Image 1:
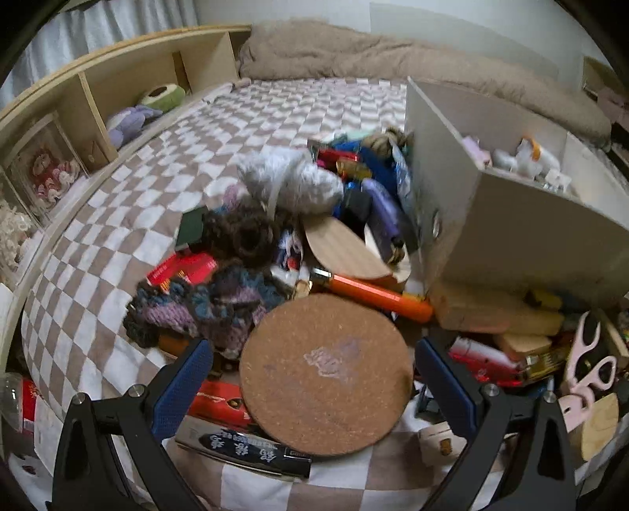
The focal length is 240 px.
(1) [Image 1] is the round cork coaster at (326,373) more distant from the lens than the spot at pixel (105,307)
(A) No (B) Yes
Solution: (A) No
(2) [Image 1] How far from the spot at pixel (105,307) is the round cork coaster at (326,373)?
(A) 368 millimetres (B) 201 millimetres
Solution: (B) 201 millimetres
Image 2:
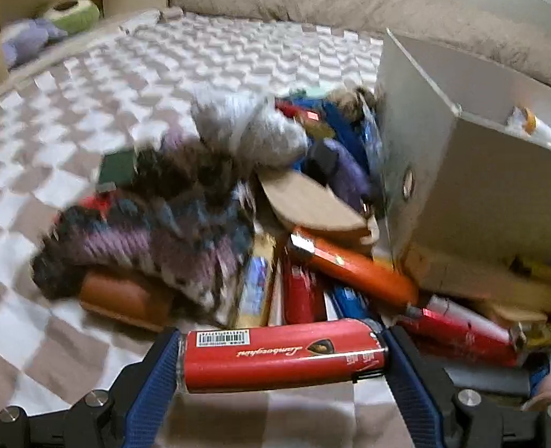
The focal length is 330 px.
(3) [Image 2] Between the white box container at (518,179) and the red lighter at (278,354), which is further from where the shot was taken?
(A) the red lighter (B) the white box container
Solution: (B) the white box container
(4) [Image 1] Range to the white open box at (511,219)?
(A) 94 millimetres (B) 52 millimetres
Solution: (A) 94 millimetres
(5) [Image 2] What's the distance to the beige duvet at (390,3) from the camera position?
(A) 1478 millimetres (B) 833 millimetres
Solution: (B) 833 millimetres
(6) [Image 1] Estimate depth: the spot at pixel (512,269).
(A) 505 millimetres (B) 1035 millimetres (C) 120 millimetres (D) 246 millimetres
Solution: (C) 120 millimetres
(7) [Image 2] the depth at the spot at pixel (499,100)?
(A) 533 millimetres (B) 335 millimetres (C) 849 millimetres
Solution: (B) 335 millimetres
